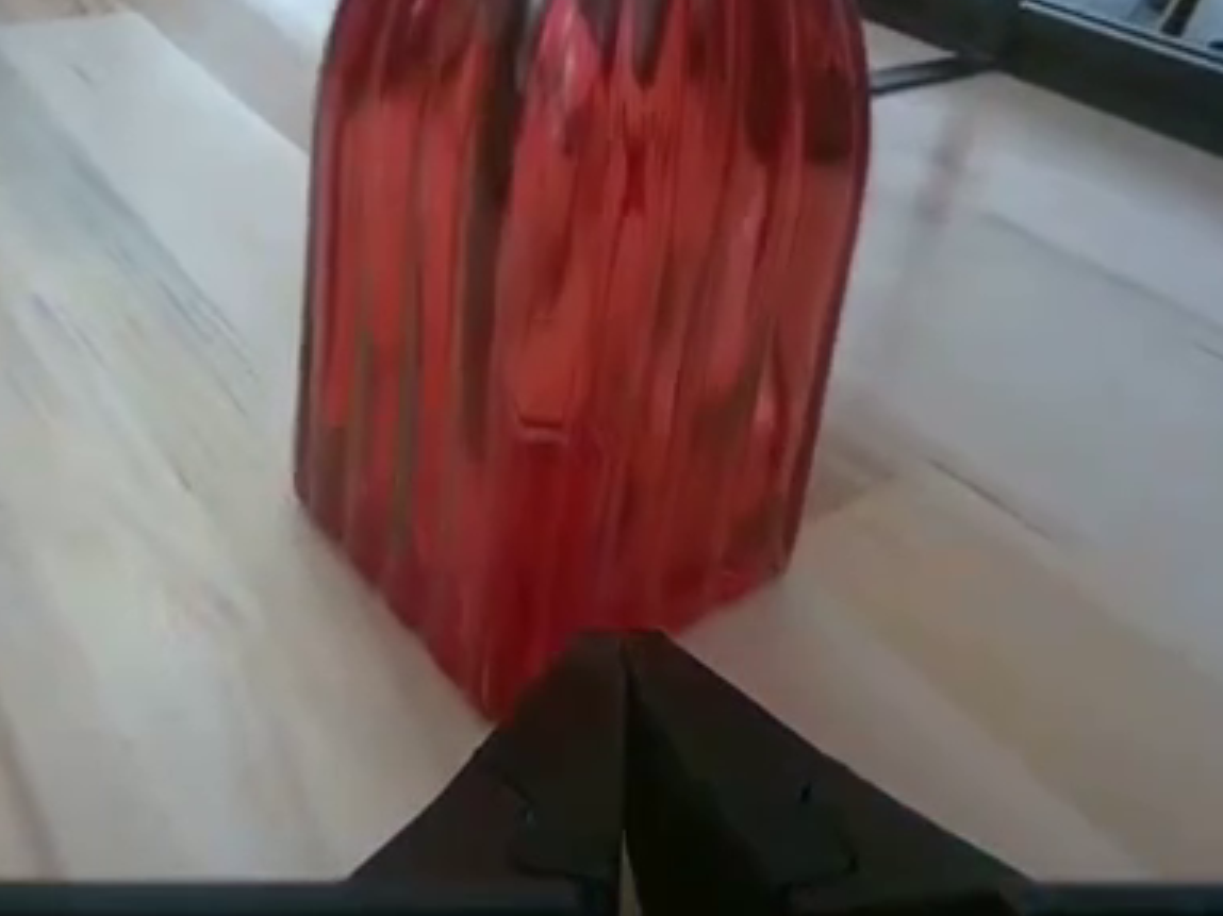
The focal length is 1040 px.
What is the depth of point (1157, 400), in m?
0.187
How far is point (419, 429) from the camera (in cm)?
11.4
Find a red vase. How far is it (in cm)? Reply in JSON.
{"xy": [595, 100], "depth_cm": 8.8}
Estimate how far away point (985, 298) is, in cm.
21.2
